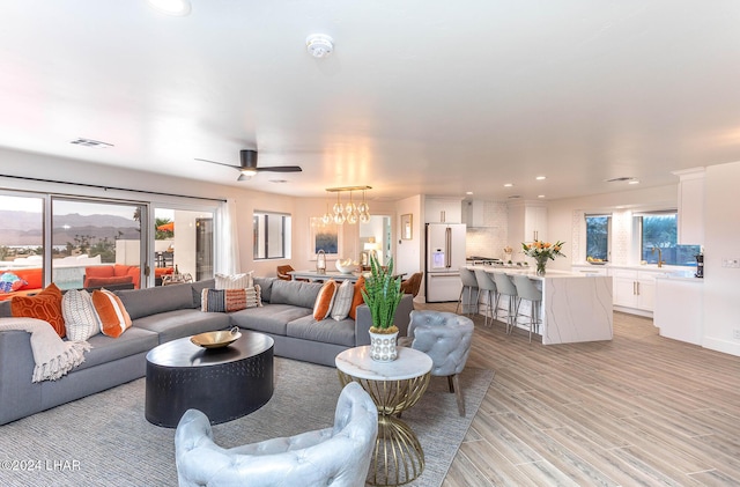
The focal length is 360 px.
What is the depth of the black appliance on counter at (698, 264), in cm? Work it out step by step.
Endpoints: (699, 253), (699, 278)
Physical size ≈ 36.8 cm
Size in the image = 278 - 253 = 25 px
Distance = focal length · physical size / size in the image = 360 · 36.8 / 25 = 529.9 cm
